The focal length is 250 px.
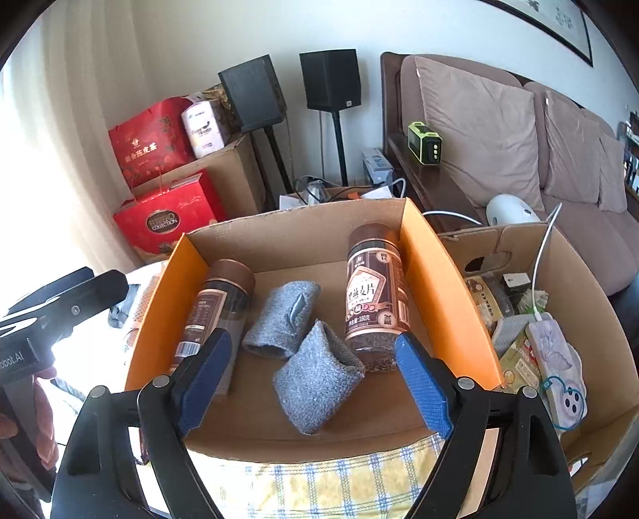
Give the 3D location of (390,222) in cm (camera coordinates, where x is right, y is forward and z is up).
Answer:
(9.8, 29.6, 5.4)

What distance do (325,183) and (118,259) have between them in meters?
0.789

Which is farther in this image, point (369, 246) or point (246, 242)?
point (246, 242)

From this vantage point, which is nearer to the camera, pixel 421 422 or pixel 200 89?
pixel 421 422

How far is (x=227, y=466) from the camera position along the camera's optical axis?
16.8 cm

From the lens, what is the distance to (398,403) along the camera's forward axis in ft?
0.645

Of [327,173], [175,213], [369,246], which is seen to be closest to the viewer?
[369,246]

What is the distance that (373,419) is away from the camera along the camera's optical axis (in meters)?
0.190

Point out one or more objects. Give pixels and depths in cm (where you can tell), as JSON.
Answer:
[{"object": "brown-capped jar", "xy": [374, 296], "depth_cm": 21.5}, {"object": "shallow cardboard tray", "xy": [447, 288], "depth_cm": 19.7}, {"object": "bigger open carton", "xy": [579, 280]}, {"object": "worktop", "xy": [320, 479]}]

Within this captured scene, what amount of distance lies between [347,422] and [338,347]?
81mm

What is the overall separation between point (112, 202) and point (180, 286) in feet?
1.874

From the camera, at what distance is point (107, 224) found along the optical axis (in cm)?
46.8

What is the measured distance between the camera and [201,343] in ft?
0.680

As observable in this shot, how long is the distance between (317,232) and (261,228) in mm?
71

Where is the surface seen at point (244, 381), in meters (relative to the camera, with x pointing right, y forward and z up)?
(-0.074, 0.237, -0.126)

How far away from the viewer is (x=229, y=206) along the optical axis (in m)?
0.701

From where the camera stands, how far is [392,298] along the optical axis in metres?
0.212

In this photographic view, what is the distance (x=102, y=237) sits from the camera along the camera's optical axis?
44.7 cm
